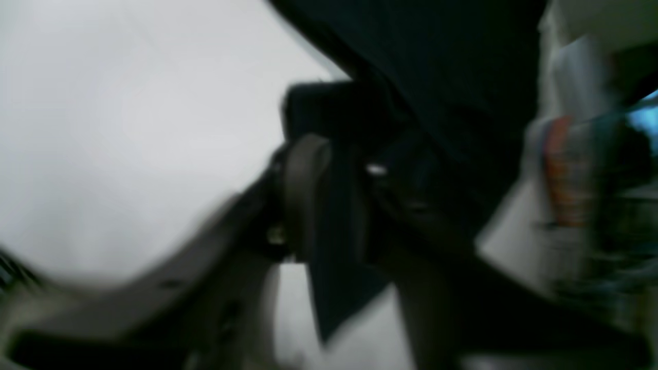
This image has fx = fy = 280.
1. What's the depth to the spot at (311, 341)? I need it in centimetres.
16.3
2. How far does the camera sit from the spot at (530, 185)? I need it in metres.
0.384
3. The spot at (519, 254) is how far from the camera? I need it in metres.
0.362
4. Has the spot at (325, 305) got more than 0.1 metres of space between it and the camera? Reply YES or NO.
YES
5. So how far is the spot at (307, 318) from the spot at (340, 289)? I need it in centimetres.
2.6
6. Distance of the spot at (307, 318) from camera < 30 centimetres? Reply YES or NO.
YES
